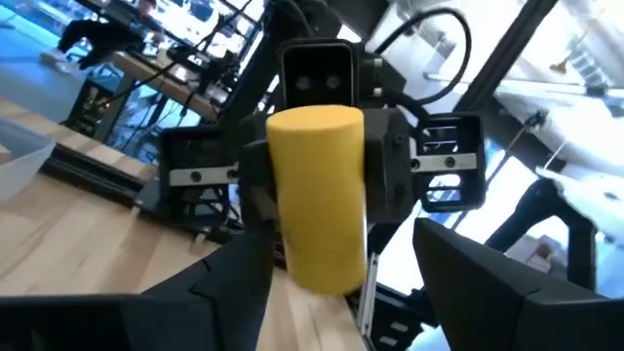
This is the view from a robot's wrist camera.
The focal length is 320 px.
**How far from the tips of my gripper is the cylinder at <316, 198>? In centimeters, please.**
The Euclidean distance from the gripper fingertips to the cylinder at <316, 198> is 2.2 cm.

